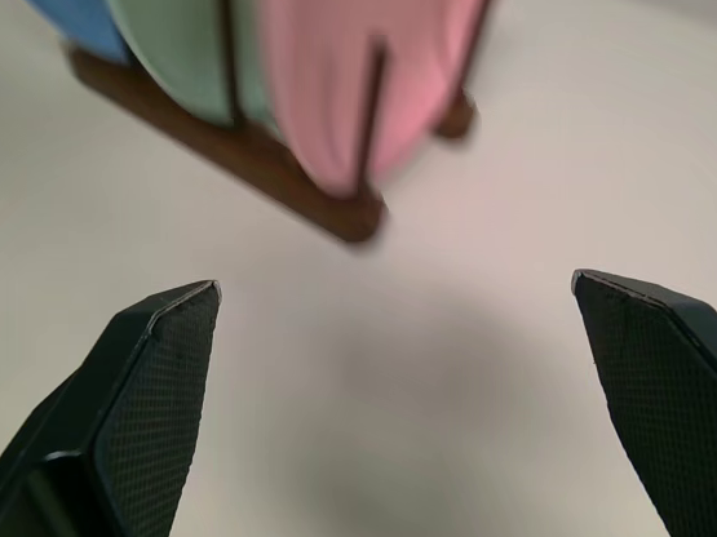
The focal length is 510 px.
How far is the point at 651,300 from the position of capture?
0.079 m

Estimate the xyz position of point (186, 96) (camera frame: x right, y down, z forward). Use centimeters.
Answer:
(-7.7, -7.8, 22.6)

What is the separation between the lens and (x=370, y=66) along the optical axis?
0.192 metres

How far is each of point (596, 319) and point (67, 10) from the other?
266 millimetres

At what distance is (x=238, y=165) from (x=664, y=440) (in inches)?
8.74

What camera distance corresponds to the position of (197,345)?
0.089 meters

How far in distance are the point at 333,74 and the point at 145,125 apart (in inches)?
6.03

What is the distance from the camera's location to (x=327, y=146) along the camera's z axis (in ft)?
0.641

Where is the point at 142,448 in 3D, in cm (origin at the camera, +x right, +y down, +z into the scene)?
(-2.8, 2.4, 6.6)

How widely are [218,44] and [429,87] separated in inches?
3.64

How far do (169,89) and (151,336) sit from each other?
7.20 inches

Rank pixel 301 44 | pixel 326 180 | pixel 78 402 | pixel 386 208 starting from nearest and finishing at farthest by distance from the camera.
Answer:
pixel 78 402
pixel 301 44
pixel 326 180
pixel 386 208

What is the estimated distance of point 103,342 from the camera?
0.226 ft

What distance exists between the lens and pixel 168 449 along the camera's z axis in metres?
0.074

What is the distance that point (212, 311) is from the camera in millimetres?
101

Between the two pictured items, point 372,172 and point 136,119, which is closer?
point 372,172

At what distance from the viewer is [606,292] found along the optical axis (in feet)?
0.295

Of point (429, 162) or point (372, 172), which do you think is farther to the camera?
point (429, 162)

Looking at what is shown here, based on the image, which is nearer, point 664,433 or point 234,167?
point 664,433

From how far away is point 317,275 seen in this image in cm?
23.3

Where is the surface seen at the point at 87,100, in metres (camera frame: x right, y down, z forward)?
(-0.157, -0.098, 0.288)

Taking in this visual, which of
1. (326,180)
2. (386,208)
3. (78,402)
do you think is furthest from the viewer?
(386,208)

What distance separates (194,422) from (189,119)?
0.214 metres
